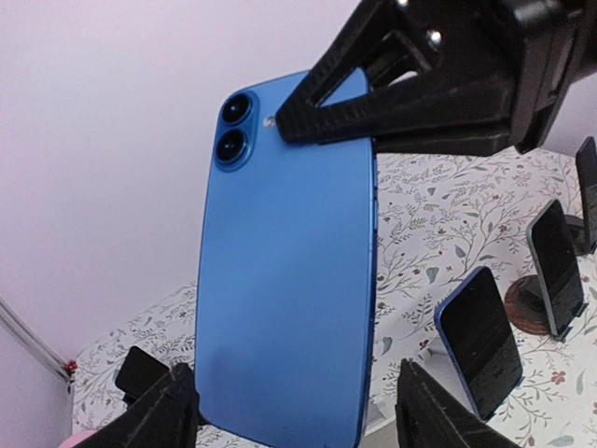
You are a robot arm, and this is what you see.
The range from the camera to the spot at <204, 343> is 11.4 centimetres.
The spot at <220, 137> has a depth from the camera of 13.0 centimetres.
The spot at <261, 423> has a depth from the camera of 9.5 centimetres.
Measured from the camera, the spot at <307, 187> is 10.8 centimetres away.
Of the spot at <428, 271> and the spot at <245, 356>, the more remote from the camera is the spot at <428, 271>.
